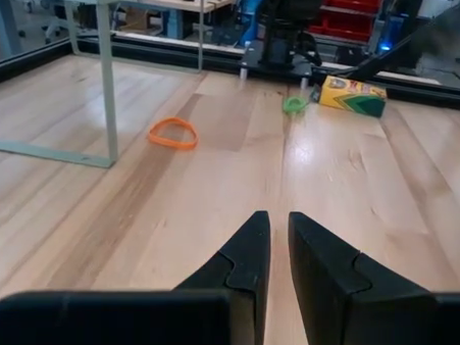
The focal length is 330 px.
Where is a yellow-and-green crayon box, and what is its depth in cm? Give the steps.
Position in the image: (348, 95)
Endpoints: (321, 89), (385, 103)
Apparent size = √((385 − 321)² + (103 − 89)²) = 66 px
Physical size ≈ 9.6 cm
Depth = focal length × physical size / apparent size = 330 × 9.6 / 66 = 48.0 cm
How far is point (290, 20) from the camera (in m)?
0.53
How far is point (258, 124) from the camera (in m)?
0.43
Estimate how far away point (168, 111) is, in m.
0.43
